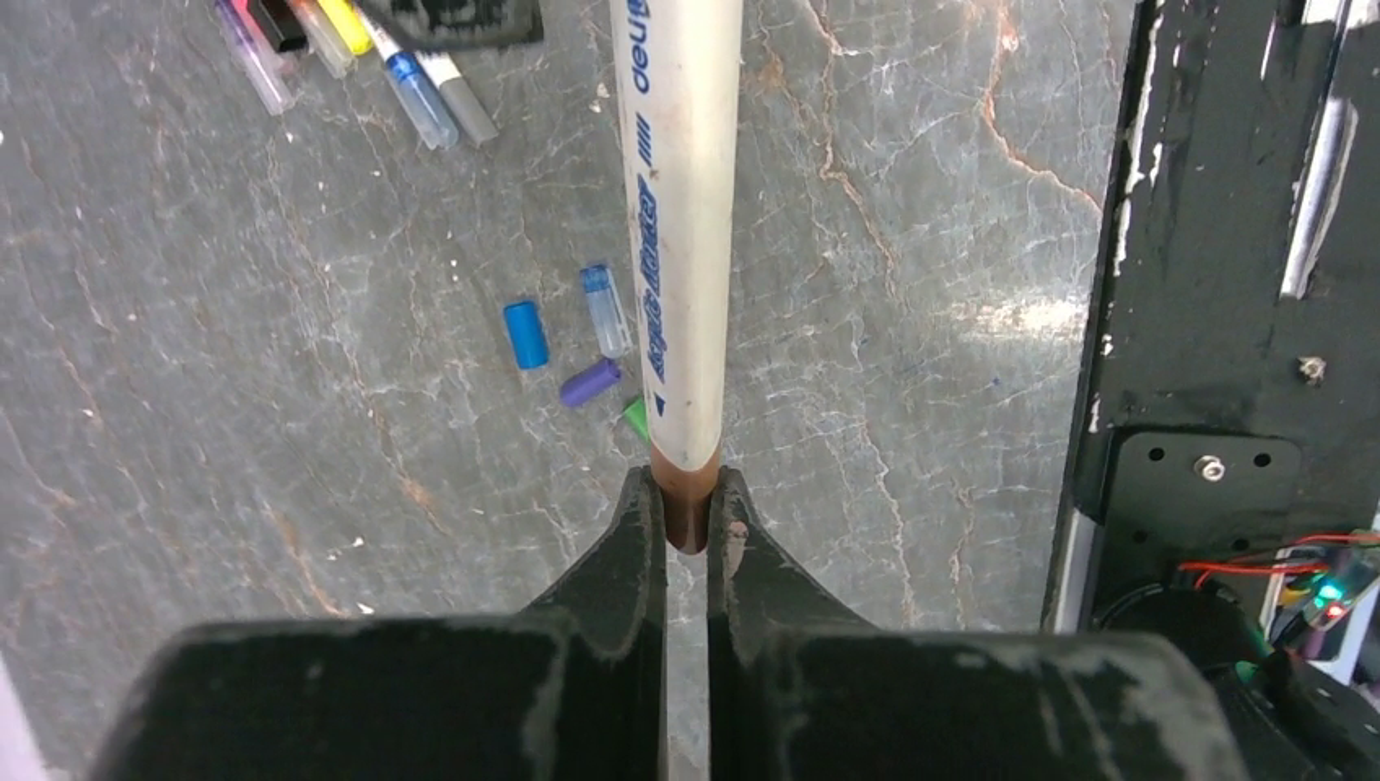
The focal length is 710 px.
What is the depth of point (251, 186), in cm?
35.4
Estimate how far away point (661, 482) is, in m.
0.124
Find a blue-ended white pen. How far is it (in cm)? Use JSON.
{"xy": [414, 88], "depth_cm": 31.2}
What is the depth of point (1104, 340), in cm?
29.7
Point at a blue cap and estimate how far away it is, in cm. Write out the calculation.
Position in the image: (519, 313)
Edges: (517, 301), (535, 367)
Size in pixels = sqrt((535 - 517)**2 + (367 - 301)**2) = 68 px
Actual size ~ 3.2 cm
Distance = focal length * actual size / size in pixels = 710 * 3.2 / 68 = 33.4 cm
